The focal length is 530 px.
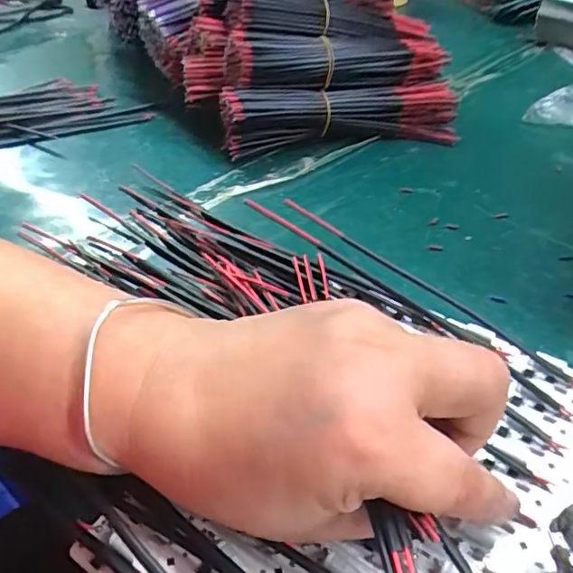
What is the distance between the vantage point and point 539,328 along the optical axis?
28.3 centimetres

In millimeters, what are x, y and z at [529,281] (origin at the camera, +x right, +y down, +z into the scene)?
(144, -3, 312)

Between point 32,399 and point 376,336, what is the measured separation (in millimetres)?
121

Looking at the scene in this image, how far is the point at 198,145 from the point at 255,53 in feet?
0.29

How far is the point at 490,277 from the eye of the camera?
0.32 metres

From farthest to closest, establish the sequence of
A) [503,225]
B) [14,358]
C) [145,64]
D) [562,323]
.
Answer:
[145,64] → [503,225] → [562,323] → [14,358]

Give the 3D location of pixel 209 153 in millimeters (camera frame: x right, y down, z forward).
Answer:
(-63, -109, 431)

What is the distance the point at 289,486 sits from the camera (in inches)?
6.11

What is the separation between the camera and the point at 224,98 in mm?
403

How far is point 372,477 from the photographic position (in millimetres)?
149

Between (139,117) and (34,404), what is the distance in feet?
1.18

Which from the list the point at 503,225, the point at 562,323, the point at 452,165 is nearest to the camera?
the point at 562,323

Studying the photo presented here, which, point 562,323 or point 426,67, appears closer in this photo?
point 562,323

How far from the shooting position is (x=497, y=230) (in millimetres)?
350

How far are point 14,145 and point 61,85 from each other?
0.365 feet

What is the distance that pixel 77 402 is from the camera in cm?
18.1

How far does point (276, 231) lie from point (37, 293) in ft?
0.57

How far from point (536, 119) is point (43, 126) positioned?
0.44m

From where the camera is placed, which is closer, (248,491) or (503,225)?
(248,491)

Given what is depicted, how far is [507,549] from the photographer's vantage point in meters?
0.20

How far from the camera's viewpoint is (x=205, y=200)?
38.7 cm

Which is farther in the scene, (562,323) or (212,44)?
(212,44)

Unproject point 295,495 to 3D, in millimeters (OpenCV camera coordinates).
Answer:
(3, 62, 157)
